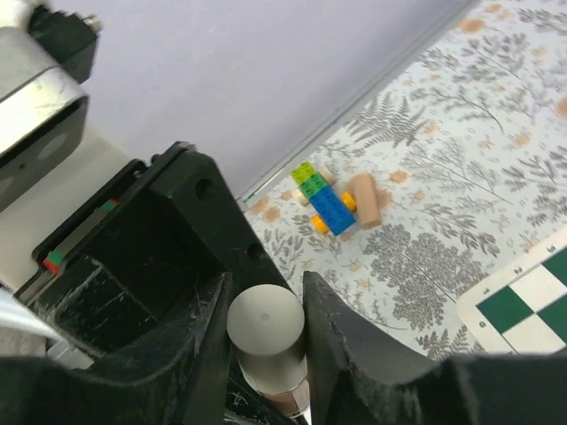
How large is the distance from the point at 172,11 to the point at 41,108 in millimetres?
545

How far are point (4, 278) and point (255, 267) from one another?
8.1 centimetres

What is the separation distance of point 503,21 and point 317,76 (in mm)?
276

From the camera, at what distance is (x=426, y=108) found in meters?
0.616

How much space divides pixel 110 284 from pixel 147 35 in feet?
1.763

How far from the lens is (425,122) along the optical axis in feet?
1.982

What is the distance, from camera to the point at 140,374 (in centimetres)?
6.5

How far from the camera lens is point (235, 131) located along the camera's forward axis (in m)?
0.720

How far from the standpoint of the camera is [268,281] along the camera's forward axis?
164mm

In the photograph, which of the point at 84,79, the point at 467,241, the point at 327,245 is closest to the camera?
the point at 84,79

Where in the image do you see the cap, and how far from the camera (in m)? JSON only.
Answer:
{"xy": [266, 318], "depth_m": 0.124}

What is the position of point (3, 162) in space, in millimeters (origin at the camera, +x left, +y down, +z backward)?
(64, -11, -97)

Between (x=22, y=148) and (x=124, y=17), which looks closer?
(x=22, y=148)

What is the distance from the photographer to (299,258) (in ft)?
1.942

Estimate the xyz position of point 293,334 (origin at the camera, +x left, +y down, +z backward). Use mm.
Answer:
(-3, 34, -121)

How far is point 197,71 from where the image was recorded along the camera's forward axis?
2.089 ft

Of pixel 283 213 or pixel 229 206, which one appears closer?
pixel 229 206

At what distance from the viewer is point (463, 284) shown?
1.506ft
